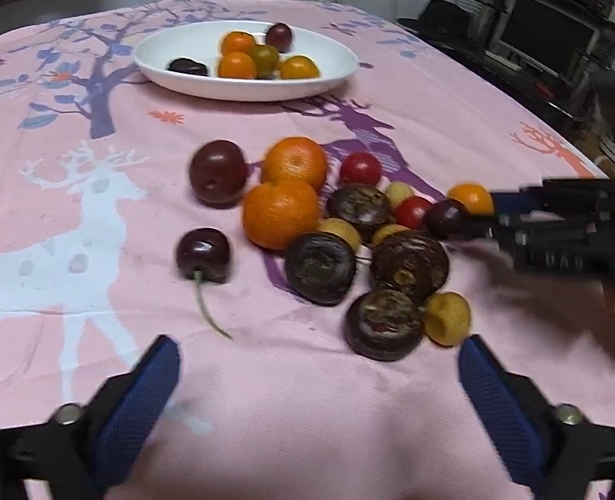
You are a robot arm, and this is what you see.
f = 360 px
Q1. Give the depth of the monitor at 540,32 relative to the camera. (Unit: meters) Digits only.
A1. 1.073

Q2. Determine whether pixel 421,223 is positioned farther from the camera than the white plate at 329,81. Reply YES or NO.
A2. NO

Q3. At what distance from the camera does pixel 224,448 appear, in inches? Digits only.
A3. 5.0

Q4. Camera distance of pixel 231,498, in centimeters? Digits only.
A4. 11.3

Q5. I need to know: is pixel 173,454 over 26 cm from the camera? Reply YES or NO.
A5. NO

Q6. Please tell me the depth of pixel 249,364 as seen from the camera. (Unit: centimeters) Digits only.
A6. 15.4

